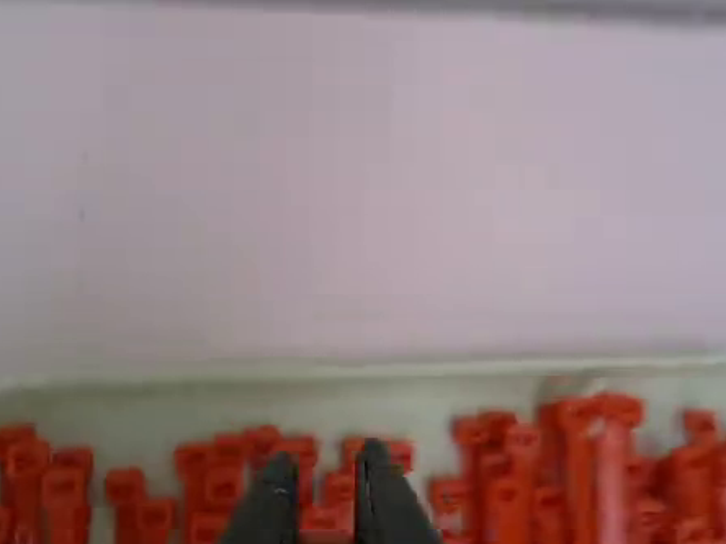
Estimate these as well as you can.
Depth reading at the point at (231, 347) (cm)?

The camera is 18.2 centimeters from the point at (231, 347).

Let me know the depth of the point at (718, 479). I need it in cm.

Estimated at 19.3 centimeters.

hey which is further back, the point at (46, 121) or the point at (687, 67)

The point at (687, 67) sits farther back.

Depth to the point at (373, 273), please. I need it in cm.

19.7 centimeters, roughly.

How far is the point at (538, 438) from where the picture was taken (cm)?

Somewhere near 18.3 centimeters.

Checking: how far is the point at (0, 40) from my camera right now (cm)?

About 19.2 centimeters from the camera.

